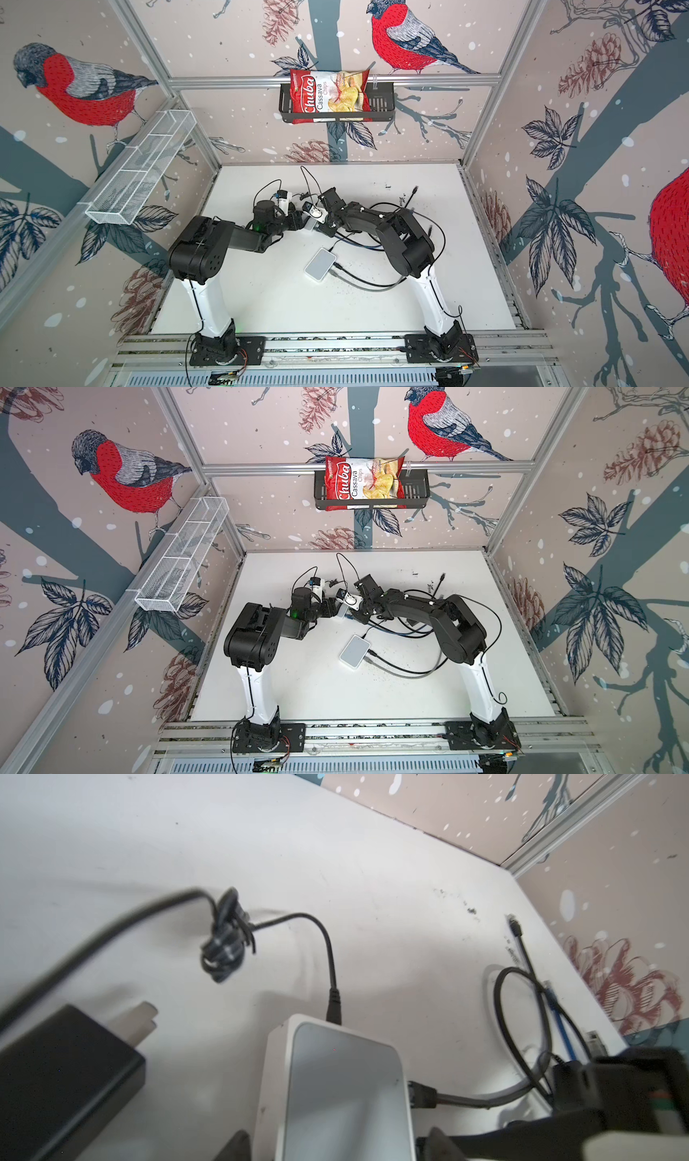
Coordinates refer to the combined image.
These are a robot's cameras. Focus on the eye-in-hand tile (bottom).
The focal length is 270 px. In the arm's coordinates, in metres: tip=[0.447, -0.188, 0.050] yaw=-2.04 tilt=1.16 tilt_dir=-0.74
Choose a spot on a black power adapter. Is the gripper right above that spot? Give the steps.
Black power adapter: at (36, 1097)
Spot straight below the gripper: (320, 1145)
Gap right in the image ≈ -0.081 m
Gap up in the image ≈ 0.004 m
Image right, in the arm's axes = (cos(yaw), sin(yaw)) = (cos(-2.04), sin(-2.04)) = (-0.452, -0.892)
Image up, in the arm's axes = (-sin(yaw), cos(yaw)) = (0.892, -0.452)
Move = gap right × image right + gap up × image up = -0.081 × (-0.452, -0.892) + 0.004 × (0.892, -0.452) = (0.040, 0.070) m
New position = tip + move = (0.447, -0.188) + (0.040, 0.070) = (0.487, -0.118) m
Length of the move = √(0.040² + 0.070²) = 0.081 m
Lined up (within 0.02 m)? 0.081 ≥ 0.02, so no
